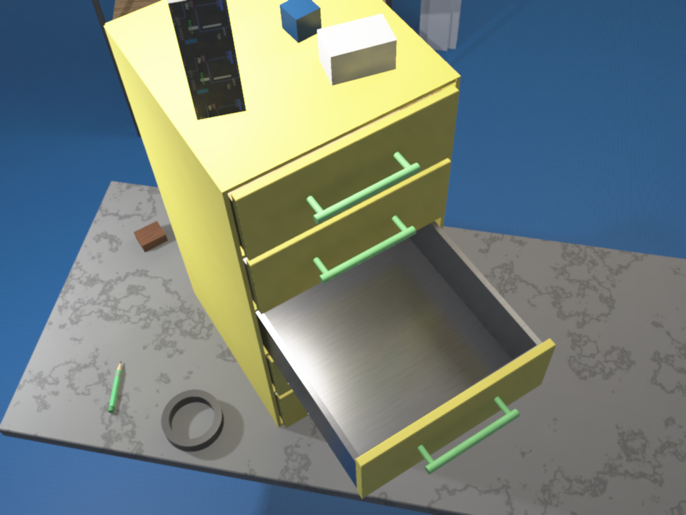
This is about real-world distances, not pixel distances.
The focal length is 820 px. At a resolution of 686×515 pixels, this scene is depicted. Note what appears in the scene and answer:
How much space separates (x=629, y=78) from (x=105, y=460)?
1973 mm

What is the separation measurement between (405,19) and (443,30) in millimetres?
221

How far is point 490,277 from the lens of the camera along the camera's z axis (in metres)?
1.537

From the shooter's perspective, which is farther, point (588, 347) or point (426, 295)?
point (588, 347)

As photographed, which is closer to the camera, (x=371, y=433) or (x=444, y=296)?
(x=371, y=433)

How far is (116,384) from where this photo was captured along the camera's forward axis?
1425 mm

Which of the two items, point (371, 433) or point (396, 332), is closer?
point (371, 433)

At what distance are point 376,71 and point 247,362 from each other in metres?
0.575

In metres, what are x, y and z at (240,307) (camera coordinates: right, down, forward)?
(-0.141, 0.069, 1.129)

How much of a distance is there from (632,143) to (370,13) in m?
1.719

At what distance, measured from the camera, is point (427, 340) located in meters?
1.176

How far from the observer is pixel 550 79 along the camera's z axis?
2681mm

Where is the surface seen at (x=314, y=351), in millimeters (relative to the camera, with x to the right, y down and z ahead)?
(-40, 134, 1171)

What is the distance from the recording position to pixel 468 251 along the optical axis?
1572 millimetres

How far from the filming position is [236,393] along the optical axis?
1.418 meters

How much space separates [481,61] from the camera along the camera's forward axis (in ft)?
8.991

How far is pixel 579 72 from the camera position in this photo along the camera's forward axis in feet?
8.843

